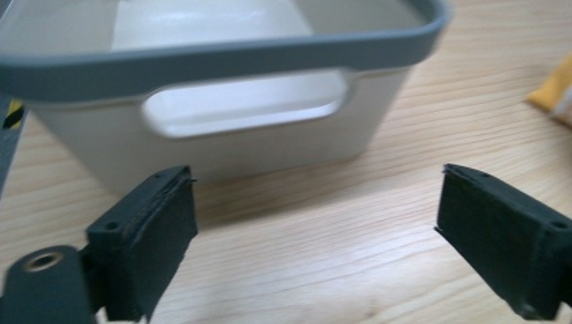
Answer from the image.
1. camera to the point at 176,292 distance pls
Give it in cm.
13.1 centimetres
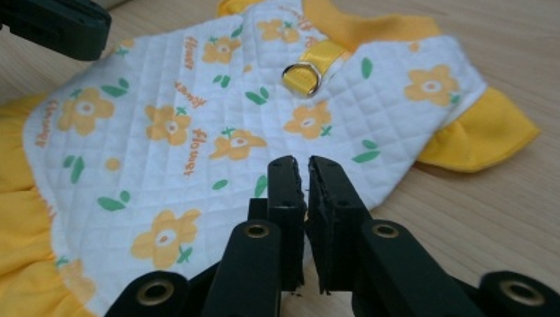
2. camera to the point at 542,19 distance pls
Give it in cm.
23.2 centimetres
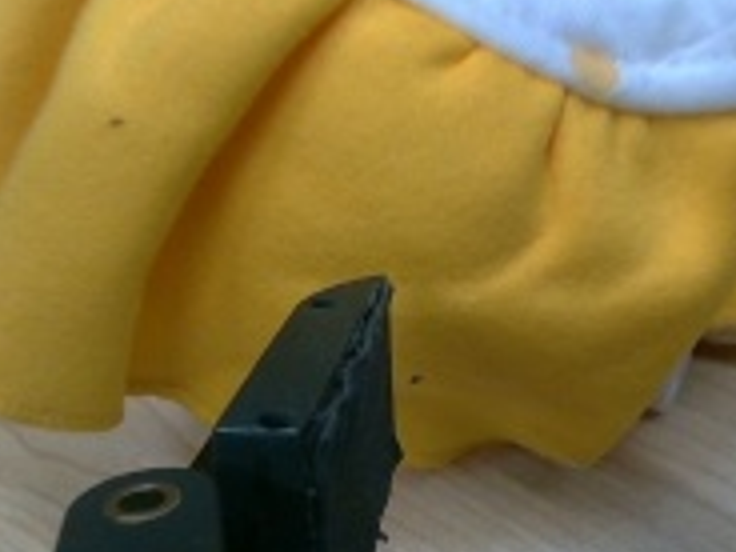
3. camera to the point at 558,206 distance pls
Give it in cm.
11.2 centimetres
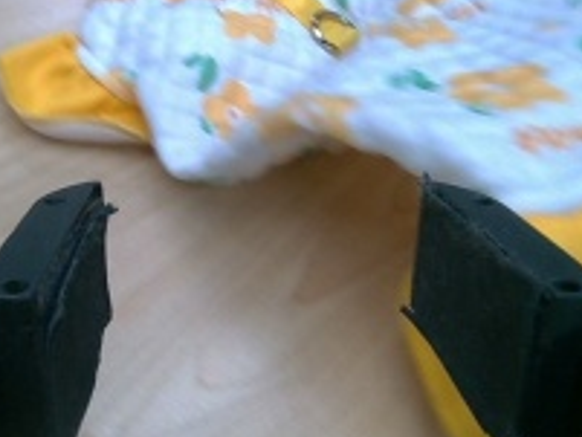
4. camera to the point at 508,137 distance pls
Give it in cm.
15.1 centimetres
